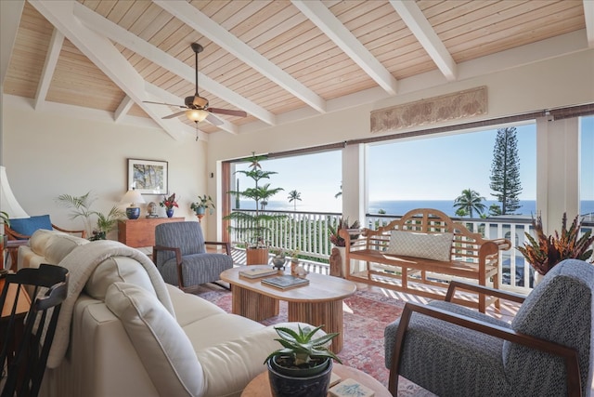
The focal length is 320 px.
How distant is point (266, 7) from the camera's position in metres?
3.25

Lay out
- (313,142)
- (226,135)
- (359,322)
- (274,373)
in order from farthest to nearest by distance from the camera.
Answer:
1. (226,135)
2. (313,142)
3. (359,322)
4. (274,373)

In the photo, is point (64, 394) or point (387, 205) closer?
point (64, 394)

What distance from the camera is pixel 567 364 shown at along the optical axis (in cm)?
122

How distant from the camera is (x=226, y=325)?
1.79 metres

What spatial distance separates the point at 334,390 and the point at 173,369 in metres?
0.52

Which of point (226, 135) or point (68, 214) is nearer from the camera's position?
point (68, 214)

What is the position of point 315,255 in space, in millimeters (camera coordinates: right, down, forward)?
(322, 1007, 5707)

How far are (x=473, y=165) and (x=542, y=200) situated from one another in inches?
86.7

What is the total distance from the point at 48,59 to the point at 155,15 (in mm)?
1793

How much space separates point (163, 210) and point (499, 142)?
592 cm

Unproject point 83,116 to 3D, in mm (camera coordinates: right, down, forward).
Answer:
(-3702, -1413, 5555)

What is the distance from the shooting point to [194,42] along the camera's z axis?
12.9 ft

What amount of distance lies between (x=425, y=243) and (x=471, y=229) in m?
0.92

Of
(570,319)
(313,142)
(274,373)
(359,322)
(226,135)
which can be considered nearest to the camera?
(274,373)

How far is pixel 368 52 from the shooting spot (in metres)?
3.64

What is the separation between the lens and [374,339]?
8.38 ft

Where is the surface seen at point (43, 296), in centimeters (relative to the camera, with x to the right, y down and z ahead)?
(-81, 31, 103)

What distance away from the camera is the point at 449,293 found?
6.98ft

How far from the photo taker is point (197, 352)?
4.26 ft

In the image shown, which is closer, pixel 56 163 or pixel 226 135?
pixel 56 163

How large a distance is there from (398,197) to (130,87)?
484 cm

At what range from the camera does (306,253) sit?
5820mm
